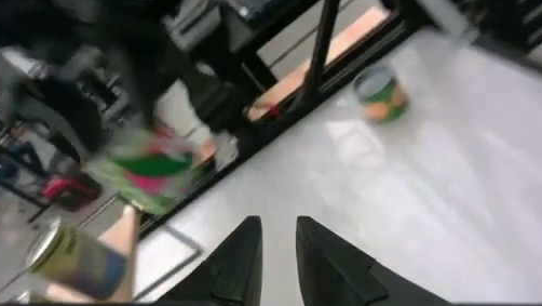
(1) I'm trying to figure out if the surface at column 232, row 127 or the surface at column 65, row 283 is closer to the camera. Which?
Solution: The surface at column 65, row 283
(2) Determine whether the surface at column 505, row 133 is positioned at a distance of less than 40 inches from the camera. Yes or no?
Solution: Yes
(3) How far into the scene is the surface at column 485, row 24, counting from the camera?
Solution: 24.9 inches
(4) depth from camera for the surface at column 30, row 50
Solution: 9.5 inches
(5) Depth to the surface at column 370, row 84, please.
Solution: 20.1 inches
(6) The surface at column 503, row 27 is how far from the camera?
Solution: 25.2 inches
